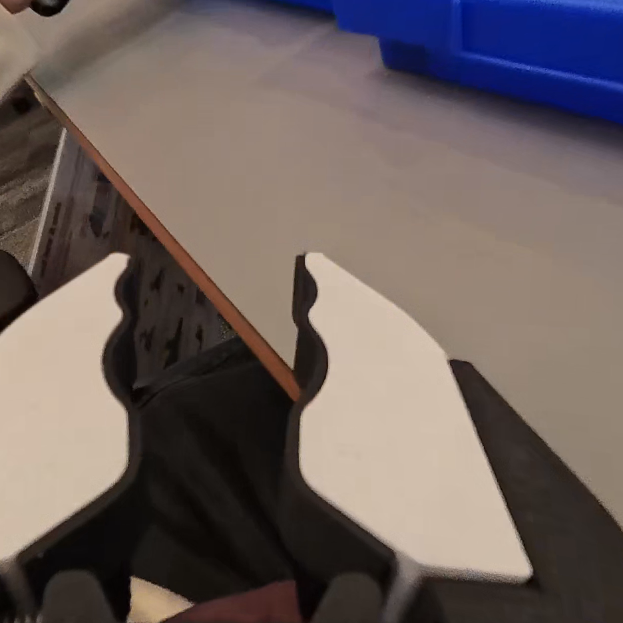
**Looking from the camera, how much further away is the spot at (524,102) than the spot at (90,399) in metres? Number only.**
0.153

**Depth-wise, which is further back, the spot at (72,472) or the spot at (156,513)?**
spot at (156,513)

**Which one is more in the foreground, the spot at (453,242) or the spot at (423,74)?**
spot at (453,242)

